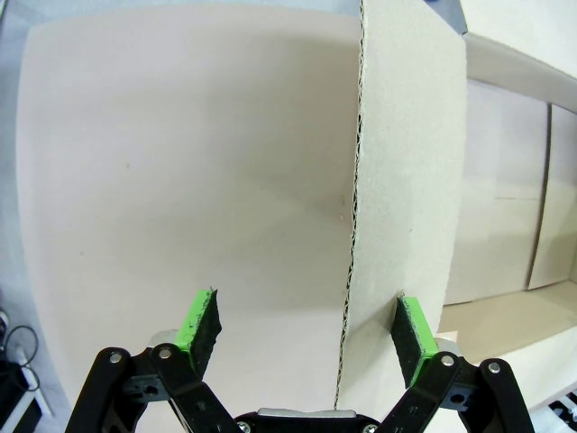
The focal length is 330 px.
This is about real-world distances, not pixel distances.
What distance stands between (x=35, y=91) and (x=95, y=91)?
72mm

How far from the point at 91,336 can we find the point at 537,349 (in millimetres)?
462

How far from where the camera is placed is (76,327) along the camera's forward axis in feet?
0.930

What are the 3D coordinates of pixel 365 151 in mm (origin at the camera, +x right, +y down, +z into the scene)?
(28, -26, 116)

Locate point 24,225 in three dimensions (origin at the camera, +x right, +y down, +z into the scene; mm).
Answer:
(-266, 4, 254)

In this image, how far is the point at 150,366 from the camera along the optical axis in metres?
0.092

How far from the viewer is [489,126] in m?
0.290

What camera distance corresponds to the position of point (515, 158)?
0.991 ft

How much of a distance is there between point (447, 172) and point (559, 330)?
0.278 meters

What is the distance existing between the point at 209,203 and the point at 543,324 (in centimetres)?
36.9

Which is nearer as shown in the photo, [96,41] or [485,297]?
[96,41]

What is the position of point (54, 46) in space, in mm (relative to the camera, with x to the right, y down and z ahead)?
(-221, -165, 220)

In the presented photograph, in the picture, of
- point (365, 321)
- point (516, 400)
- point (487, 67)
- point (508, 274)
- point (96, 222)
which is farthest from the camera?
point (508, 274)

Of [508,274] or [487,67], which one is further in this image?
[508,274]

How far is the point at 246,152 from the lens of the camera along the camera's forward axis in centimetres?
27.0

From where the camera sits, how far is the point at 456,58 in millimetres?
131

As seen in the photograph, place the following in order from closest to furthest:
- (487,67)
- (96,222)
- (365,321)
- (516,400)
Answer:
(516,400) < (365,321) < (487,67) < (96,222)

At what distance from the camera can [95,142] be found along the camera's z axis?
249 mm

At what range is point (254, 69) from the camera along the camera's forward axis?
255mm

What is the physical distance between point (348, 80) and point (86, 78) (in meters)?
0.237

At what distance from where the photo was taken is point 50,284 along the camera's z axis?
10.64 inches

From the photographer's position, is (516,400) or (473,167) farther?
(473,167)

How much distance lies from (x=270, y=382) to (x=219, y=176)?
8.76 inches
